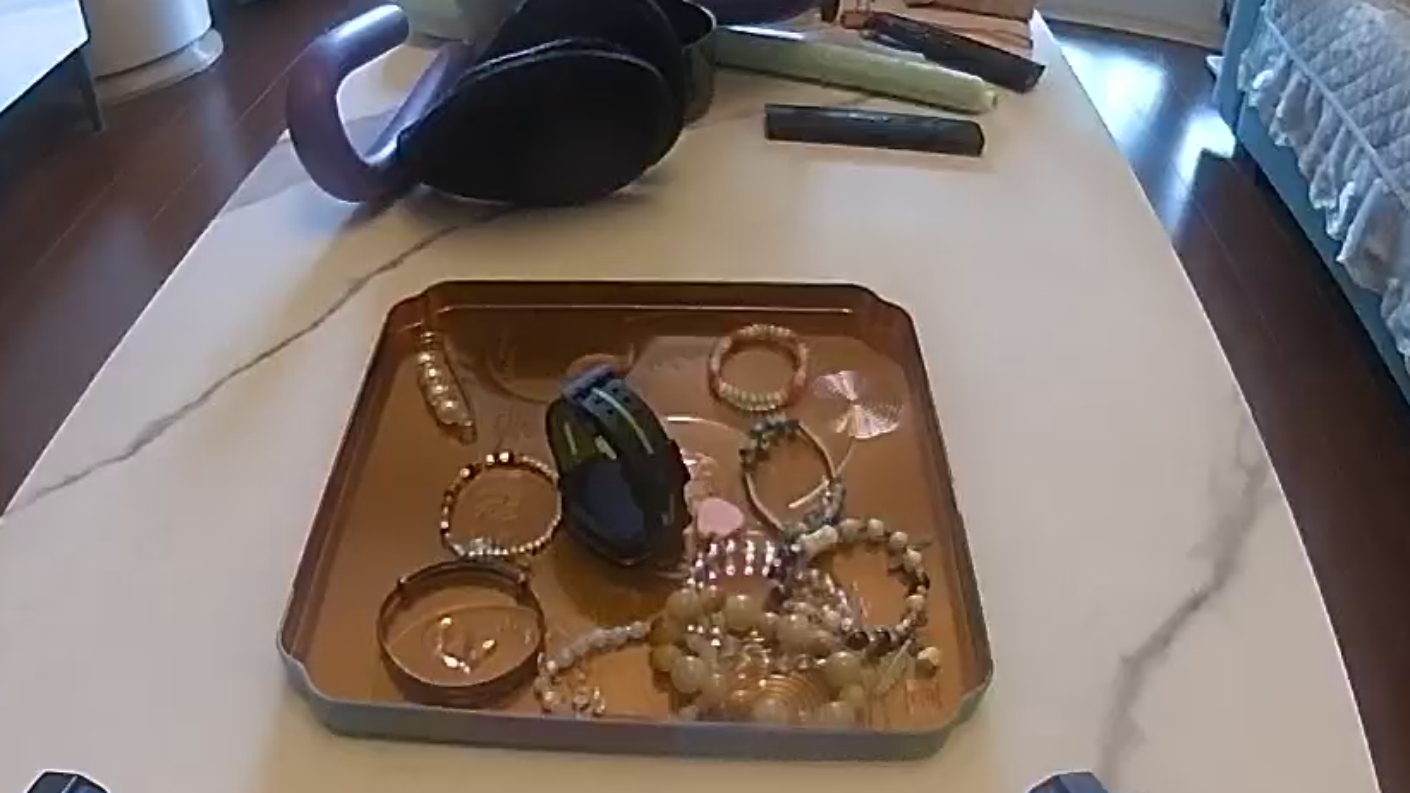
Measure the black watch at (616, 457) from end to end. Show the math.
Real size ≈ 8.0 cm
Endpoints: (599, 360), (637, 568)
Size in pixels = √((637 - 599)² + (568 - 360)²) = 211 px
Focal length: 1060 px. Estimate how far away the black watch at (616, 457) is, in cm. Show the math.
Distance from the camera = focal length · real size / size in pixels = 1060 · 8.0 / 211 = 40.2 cm
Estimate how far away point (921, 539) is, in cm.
41.0
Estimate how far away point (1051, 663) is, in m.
0.365
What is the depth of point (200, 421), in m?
0.483
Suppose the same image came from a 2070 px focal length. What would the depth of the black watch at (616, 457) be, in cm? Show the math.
Distance from the camera = focal length · real size / size in pixels = 2070 · 8.0 / 211 = 78.5 cm
